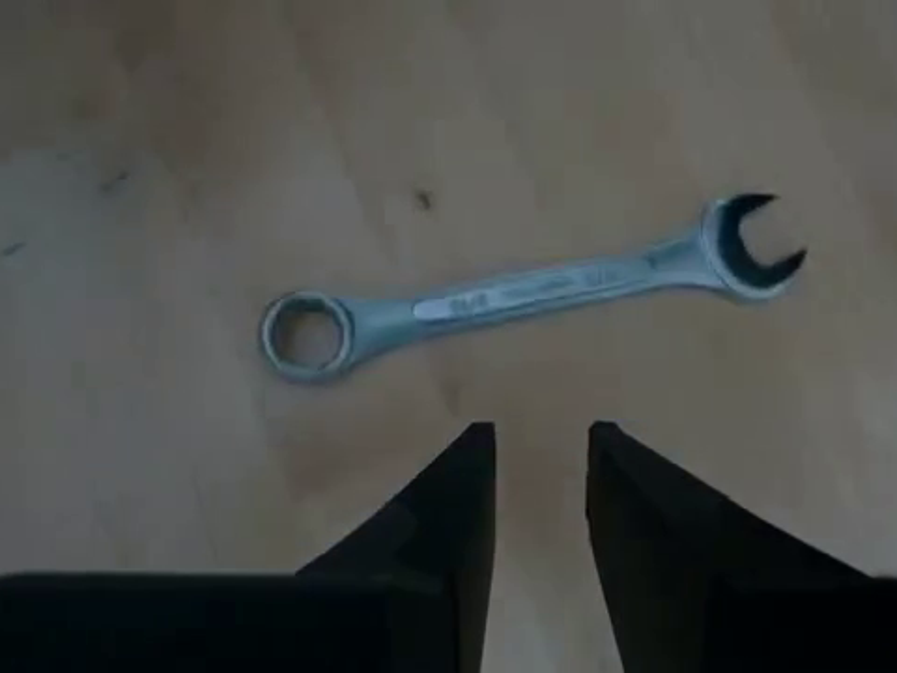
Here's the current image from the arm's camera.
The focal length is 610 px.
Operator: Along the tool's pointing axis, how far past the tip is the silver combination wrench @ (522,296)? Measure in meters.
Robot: 0.053 m
